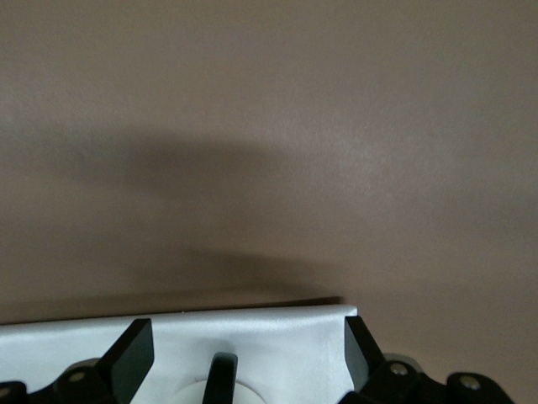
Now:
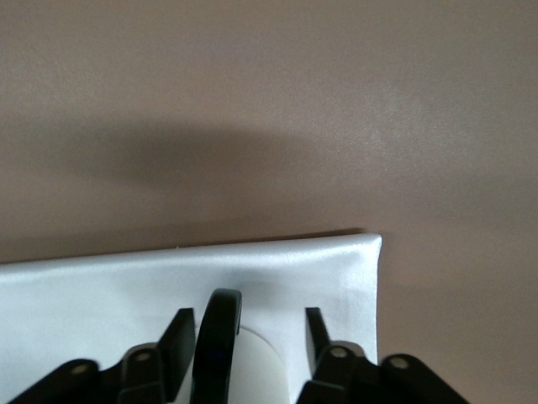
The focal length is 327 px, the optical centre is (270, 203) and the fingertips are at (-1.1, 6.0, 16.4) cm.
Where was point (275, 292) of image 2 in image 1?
[267, 355]
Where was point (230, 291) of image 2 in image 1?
[229, 355]
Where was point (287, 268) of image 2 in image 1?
[277, 335]
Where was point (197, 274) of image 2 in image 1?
[200, 339]
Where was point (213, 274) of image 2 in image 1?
[213, 339]
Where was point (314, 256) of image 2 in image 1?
[300, 323]
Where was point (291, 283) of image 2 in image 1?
[280, 347]
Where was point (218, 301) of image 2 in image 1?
[218, 365]
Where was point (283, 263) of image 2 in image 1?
[274, 329]
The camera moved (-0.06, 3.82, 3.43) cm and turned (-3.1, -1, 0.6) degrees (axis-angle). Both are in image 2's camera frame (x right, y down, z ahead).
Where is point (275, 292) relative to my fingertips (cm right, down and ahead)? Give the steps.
Match in image 1: (267, 355)
Lens distortion: small
With the camera's turn undone = (267, 355) rotated by (3.1, 1, -0.6) degrees = (274, 334)
Shift in y = 334 - 292 = 42 px
Pixels from centre = 334 - 203 = 131 px
Depth = (focal length · move down - pixels from centre · move ahead) / shift = (327 · 3.82 - 131 · 3.43) / 42 = (1249.14 - 449.33) / 42 = 799.81 / 42 = 19.0 cm
Right of the camera = (x - centre x) · depth / focal length = (275 - 270) · 19.0 / 327 = 0.3 cm
Down from the camera = (y - centre y) · depth / focal length = (292 - 203) · 19.0 / 327 = 5.2 cm
From the fingertips = (right, down, depth) - fingertips = (0.3, 5.2, 19.0) - (-1.1, 6.0, 16.4) = (1.4, -0.8, 2.6) cm
Between the fingers? no
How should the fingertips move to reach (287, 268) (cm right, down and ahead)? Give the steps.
Match in image 1: (277, 335)
Lens distortion: small
With the camera's turn undone = (277, 335) rotated by (3.1, 1, -0.6) degrees = (284, 315)
Shift in y = 315 - 268 = 47 px
Pixels from centre = 315 - 203 = 112 px
Depth = (focal length · move down - pixels from centre · move ahead) / shift = (327 · 3.82 - 112 · 3.43) / 47 = (1249.14 - 384.16) / 47 = 864.98 / 47 = 18.4 cm
Right of the camera = (x - centre x) · depth / focal length = (287 - 270) · 18.4 / 327 = 1.0 cm
Down from the camera = (y - centre y) · depth / focal length = (268 - 203) · 18.4 / 327 = 3.7 cm
From the fingertips = (right, down, depth) - fingertips = (1.0, 3.7, 18.4) - (-1.1, 6.0, 16.4) = (2.1, -2.3, 2.0) cm
Between the fingers? no
